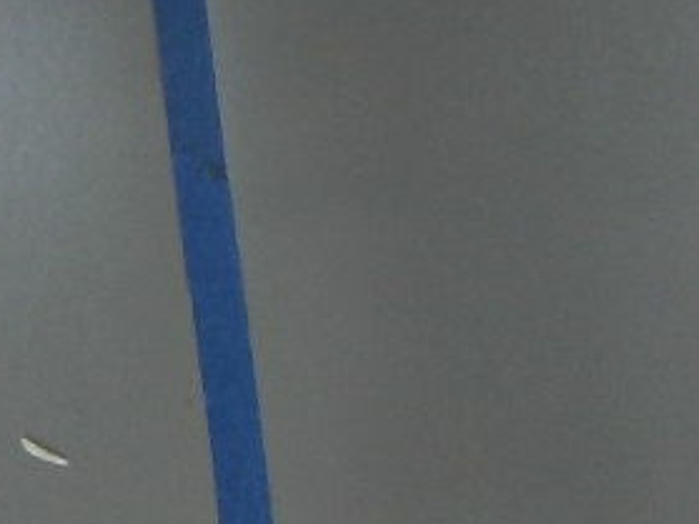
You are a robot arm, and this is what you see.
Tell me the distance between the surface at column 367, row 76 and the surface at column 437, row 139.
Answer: roughly 1.8 centimetres
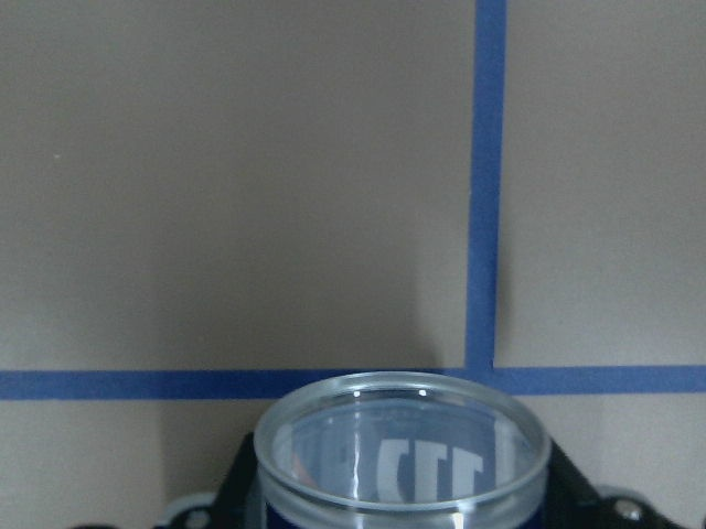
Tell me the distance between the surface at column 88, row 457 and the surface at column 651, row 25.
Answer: roughly 23.5 centimetres
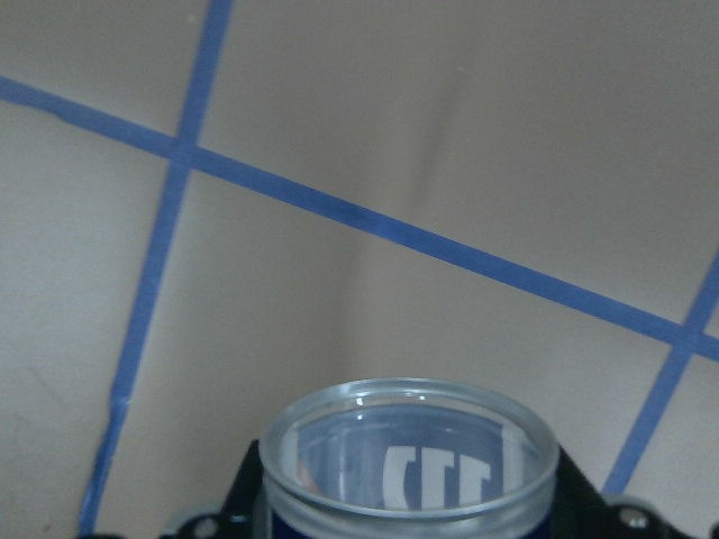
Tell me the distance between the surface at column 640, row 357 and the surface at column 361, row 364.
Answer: roughly 12.8 centimetres
